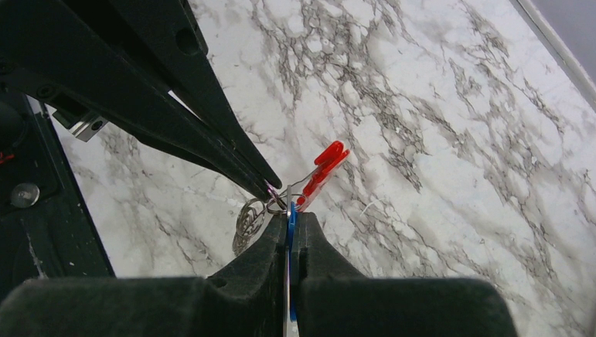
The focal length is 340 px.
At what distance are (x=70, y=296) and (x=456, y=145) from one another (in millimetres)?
497

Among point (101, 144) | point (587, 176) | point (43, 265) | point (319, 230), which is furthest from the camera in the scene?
point (587, 176)

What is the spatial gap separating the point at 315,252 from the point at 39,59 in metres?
0.094

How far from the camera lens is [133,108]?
0.119 metres

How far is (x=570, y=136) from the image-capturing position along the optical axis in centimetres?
48.2

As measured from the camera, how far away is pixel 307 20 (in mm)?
502

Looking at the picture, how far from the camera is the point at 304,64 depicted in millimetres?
481

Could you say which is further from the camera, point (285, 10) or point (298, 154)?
point (285, 10)

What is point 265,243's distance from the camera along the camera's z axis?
4.07 inches

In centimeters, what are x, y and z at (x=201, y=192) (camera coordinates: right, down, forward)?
(-11.9, 3.0, 41.9)

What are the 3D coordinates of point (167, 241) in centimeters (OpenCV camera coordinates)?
(-15.4, 8.7, 40.0)

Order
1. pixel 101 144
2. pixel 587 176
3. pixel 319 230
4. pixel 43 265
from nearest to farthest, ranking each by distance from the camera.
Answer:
pixel 319 230, pixel 43 265, pixel 101 144, pixel 587 176

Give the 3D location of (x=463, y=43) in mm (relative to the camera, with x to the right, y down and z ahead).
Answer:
(258, -195, 513)

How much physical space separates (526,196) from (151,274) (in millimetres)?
496

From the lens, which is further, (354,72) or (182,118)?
(354,72)

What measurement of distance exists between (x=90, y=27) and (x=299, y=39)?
0.420 metres

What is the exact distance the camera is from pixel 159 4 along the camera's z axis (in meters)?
0.110

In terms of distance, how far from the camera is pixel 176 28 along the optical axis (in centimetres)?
11.7

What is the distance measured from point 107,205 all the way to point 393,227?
352mm

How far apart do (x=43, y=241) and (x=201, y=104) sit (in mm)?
376

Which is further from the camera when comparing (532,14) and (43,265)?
(532,14)

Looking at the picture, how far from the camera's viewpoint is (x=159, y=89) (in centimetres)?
12.3

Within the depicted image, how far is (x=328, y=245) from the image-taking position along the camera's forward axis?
10.1 centimetres
